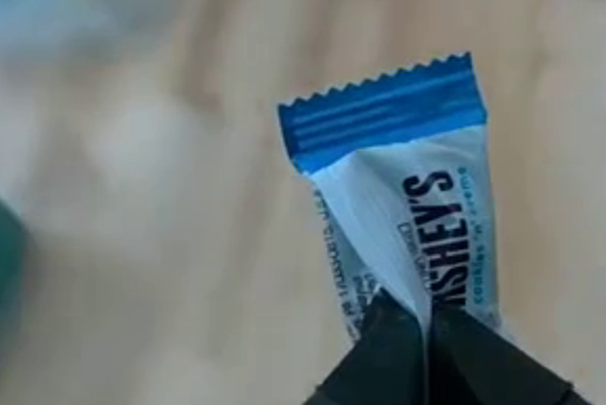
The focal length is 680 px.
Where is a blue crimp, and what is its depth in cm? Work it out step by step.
Pixel: (420, 101)
Edges: (286, 141), (478, 86)
Apparent size = sqrt((478 - 286)^2 + (141 - 86)^2) = 200 px
Real size ≈ 3.0 cm
Distance = focal length * real size / apparent size = 680 * 3.0 / 200 = 10.2 cm
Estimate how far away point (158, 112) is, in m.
0.410
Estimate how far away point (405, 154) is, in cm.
10.3
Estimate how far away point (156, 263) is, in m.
0.355
